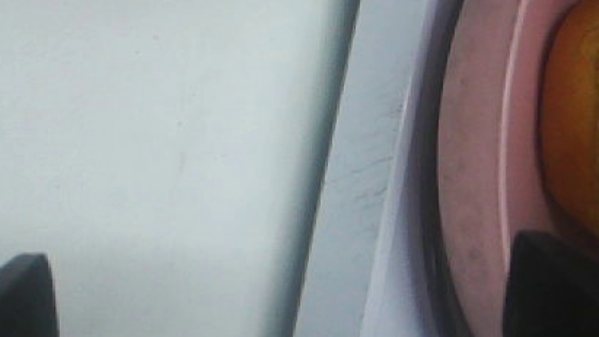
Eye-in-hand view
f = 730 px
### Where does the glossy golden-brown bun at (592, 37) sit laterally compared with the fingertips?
Maybe 12.4 cm right.

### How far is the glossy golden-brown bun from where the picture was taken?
Its depth is about 27.4 cm.

